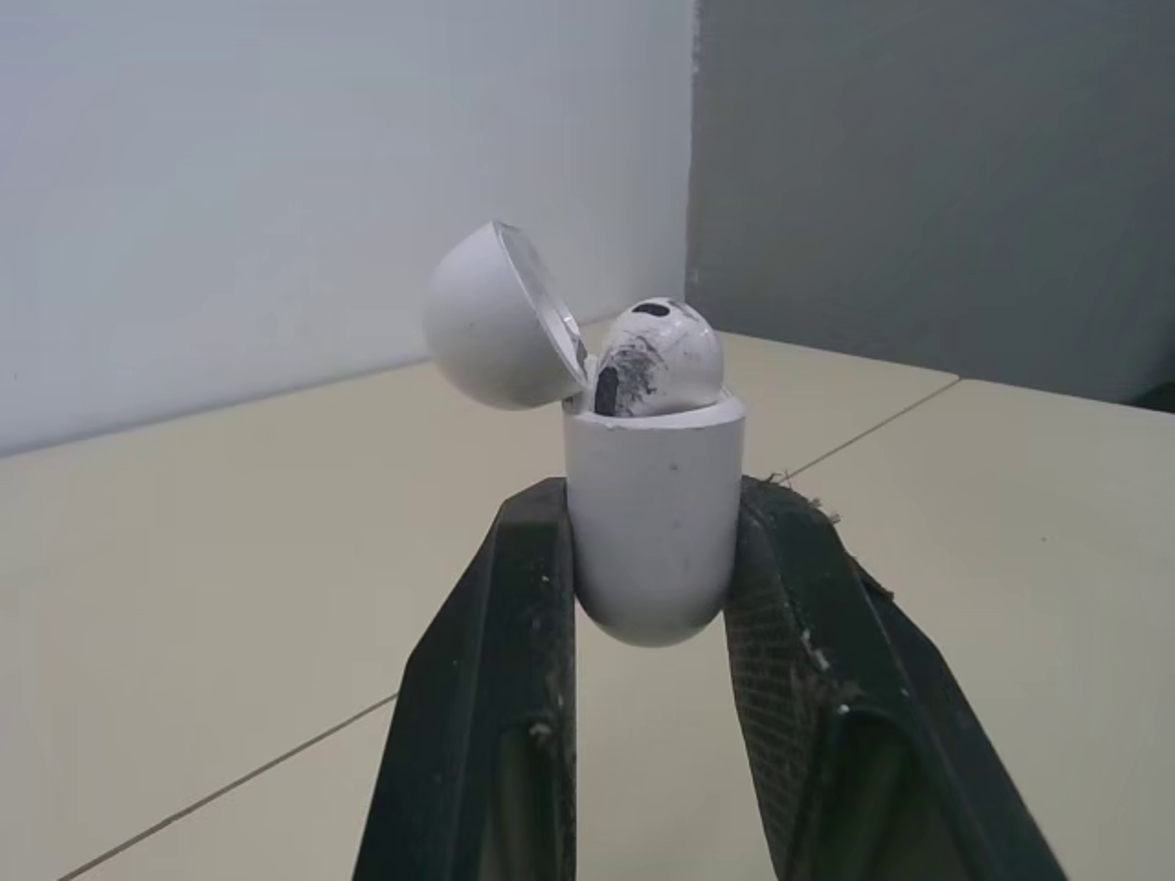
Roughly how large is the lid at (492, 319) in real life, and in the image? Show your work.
Physical size ~ 1.9 cm
Opposite edges: (455, 249), (539, 406)
Apparent size = sqrt((539 - 455)**2 + (406 - 249)**2) = 178 px
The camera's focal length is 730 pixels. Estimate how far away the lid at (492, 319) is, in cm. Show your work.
Distance = focal length * physical size / apparent size = 730 * 1.9 / 178 = 7.8 cm
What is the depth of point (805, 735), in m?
0.063
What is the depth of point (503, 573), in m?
0.070
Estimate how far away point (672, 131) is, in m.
0.816
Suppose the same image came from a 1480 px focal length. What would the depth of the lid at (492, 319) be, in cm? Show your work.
Distance = focal length * physical size / apparent size = 1480 * 1.9 / 178 = 15.8 cm
